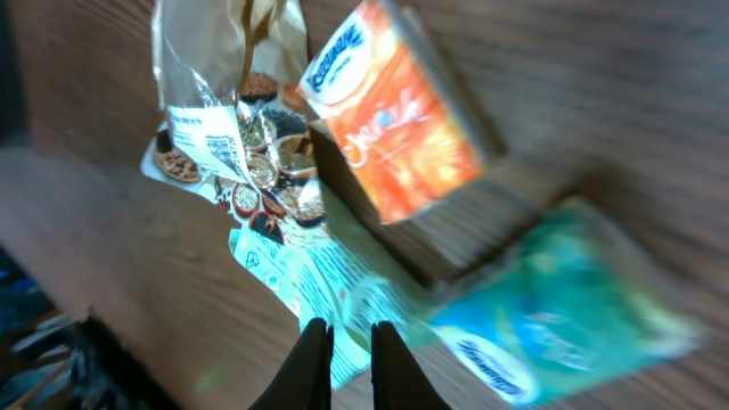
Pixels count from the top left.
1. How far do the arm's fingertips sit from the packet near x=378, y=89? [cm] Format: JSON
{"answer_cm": 8.5}
